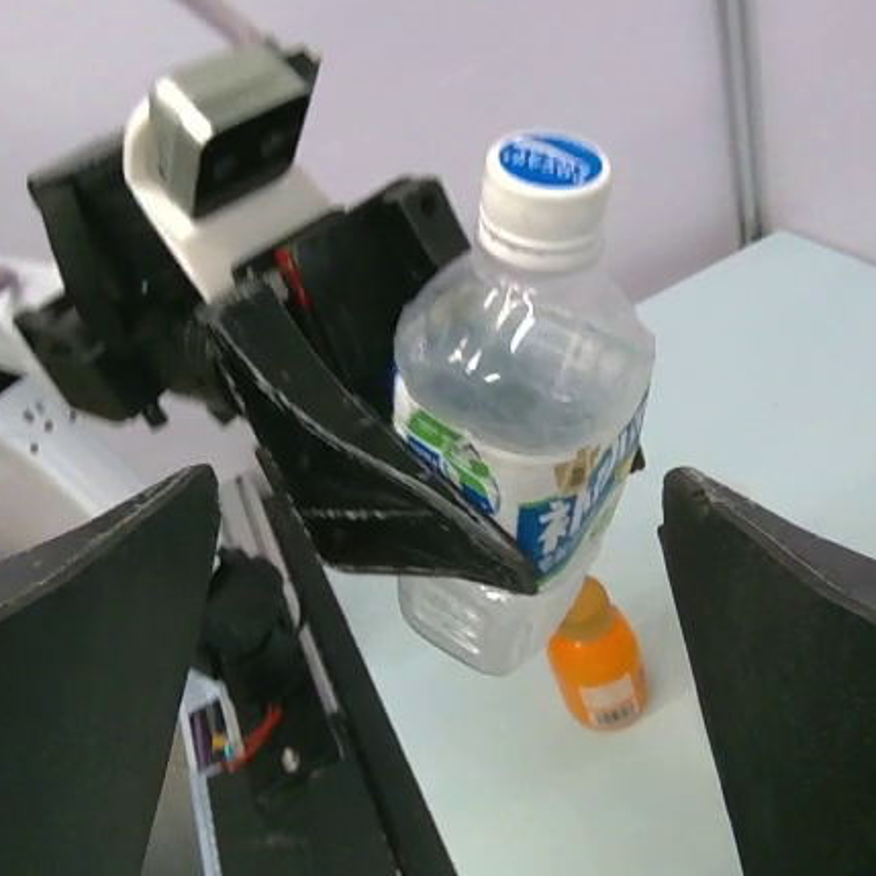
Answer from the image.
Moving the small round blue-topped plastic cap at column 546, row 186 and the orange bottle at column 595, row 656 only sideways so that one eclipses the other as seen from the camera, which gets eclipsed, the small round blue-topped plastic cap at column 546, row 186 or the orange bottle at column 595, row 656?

the orange bottle

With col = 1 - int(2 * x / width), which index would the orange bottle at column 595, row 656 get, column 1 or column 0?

column 0

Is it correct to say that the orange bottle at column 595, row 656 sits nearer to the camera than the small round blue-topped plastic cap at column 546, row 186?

no

